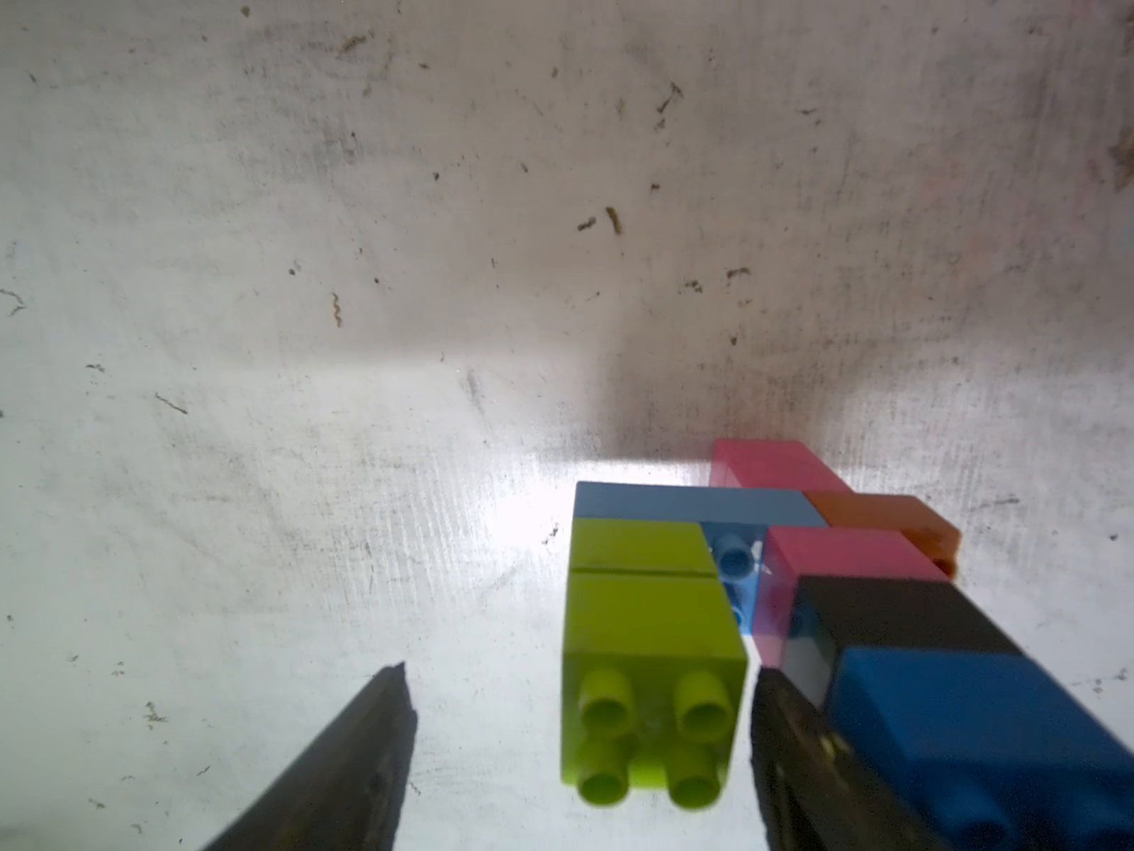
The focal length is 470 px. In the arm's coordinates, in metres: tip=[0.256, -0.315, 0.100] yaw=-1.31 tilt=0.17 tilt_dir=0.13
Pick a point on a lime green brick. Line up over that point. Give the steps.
Lime green brick: pixel (652, 669)
Where the gripper would land: (581, 693)
Offset right in the image ≈ 0.012 m
Offset up in the image ≈ 0.018 m
Image right, in the arm's axes = (cos(yaw), sin(yaw)) = (cos(-1.31), sin(-1.31)) = (0.258, -0.966)
Image up, in the arm's axes = (-sin(yaw), cos(yaw)) = (0.966, 0.258)
Move = offset right × image right + offset up × image up = 0.012 × (0.258, -0.966) + 0.018 × (0.966, 0.258) = (0.020, -0.007) m
Target = tip + move = (0.256, -0.315) + (0.020, -0.007) = (0.276, -0.322) m
Length of the move = √(0.020² + (-0.007)²) = 0.021 m
Lined up already (within 0.02 m)? 0.021 ≥ 0.02, so no
